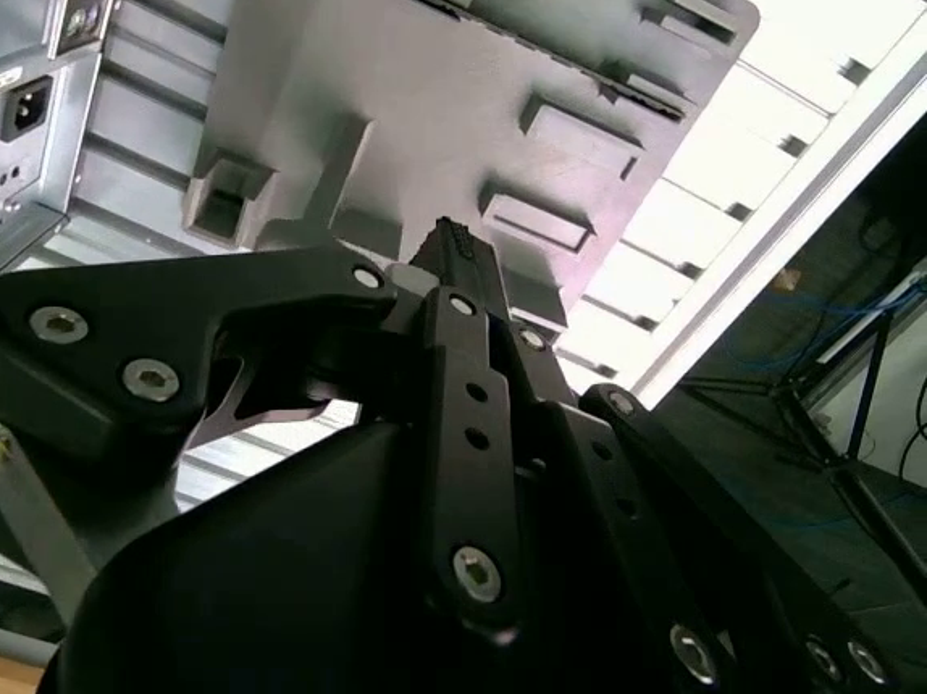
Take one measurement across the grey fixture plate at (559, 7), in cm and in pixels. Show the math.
Physical span ≈ 21.8 cm
Edges: (233, 20), (680, 141)
Apparent span = √((680 - 233)² + (141 - 20)²) = 463 px
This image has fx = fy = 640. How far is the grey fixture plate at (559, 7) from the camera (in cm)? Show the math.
Distance = focal length · physical span / apparent span = 640 · 21.8 / 463 = 30.1 cm
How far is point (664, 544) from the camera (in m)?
0.082
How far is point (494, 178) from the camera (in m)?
0.322
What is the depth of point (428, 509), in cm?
7.1
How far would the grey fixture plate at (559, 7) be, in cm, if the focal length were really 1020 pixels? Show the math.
Distance = focal length · physical span / apparent span = 1020 · 21.8 / 463 = 48.0 cm
